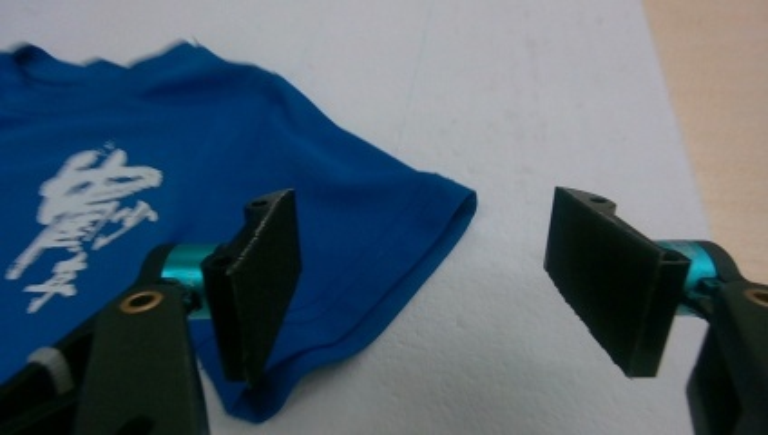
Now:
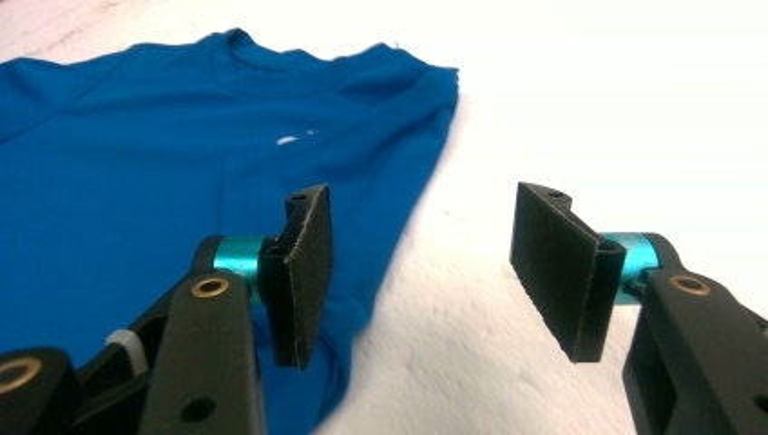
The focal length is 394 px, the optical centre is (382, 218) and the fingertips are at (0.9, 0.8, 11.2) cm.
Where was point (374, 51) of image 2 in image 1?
[176, 51]
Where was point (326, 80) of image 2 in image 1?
[128, 85]
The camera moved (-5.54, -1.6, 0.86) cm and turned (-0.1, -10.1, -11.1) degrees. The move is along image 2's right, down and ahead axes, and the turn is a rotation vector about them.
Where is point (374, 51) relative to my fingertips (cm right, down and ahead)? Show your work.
In image 1: (176, 51)
Lens distortion: small
Corrected for the turn = (176, 51) rotated by (0.1, 10.1, 11.1) degrees = (290, 33)
Parallax in x = 290 - 374 = -84 px
Pixels from centre = 290 - 382 = -92 px
Depth = (focal length * move right - pixels from centre * move ahead) / parallax = (394 * (-5.54) - (-92) * 0.86) / (-84) = (-2182.76 - (-79.12)) / (-84) = -2103.64 / (-84) = 25.0 cm
Right of the camera = (x - centre x) * depth / focal length = (374 - 382) * 25.0 / 394 = -0.5 cm
Down from the camera = (y - centre y) * depth / focal length = (51 - 218) * 25.0 / 394 = -10.6 cm
From the fingertips = (right, down, depth) - fingertips = (-0.5, -10.6, 25.0) - (0.9, 0.8, 11.2) = (-1.4, -11.4, 13.8) cm
Between the fingers? no
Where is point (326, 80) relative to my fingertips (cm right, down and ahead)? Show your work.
In image 1: (128, 85)
Lens distortion: small
Corrected for the turn = (128, 85) rotated by (0.1, 10.1, 11.1) degrees = (243, 59)
Parallax in x = 243 - 326 = -83 px
Pixels from centre = 243 - 382 = -139 px
Depth = (focal length * move right - pixels from centre * move ahead) / parallax = (394 * (-5.54) - (-139) * 0.86) / (-83) = (-2182.76 - (-119.54)) / (-83) = -2063.22 / (-83) = 24.9 cm
Right of the camera = (x - centre x) * depth / focal length = (326 - 382) * 24.9 / 394 = -3.5 cm
Down from the camera = (y - centre y) * depth / focal length = (80 - 218) * 24.9 / 394 = -8.7 cm
From the fingertips = (right, down, depth) - fingertips = (-3.5, -8.7, 24.9) - (0.9, 0.8, 11.2) = (-4.4, -9.5, 13.7) cm
Between the fingers? no
